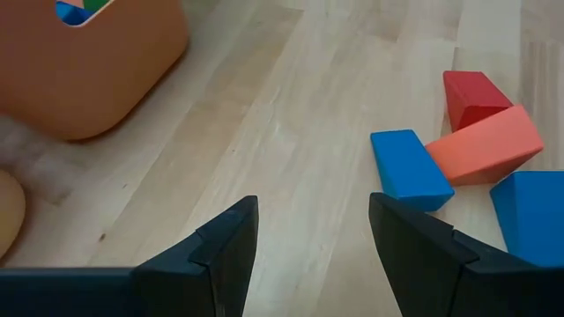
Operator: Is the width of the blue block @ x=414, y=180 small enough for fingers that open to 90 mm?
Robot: yes
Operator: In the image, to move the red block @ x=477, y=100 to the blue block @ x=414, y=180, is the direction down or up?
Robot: down
